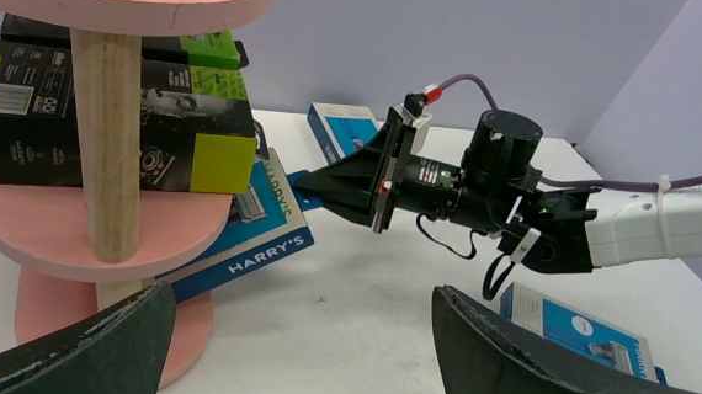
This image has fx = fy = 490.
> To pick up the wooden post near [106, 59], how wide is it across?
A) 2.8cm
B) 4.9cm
A
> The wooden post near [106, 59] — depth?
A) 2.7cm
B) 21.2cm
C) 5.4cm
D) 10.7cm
B
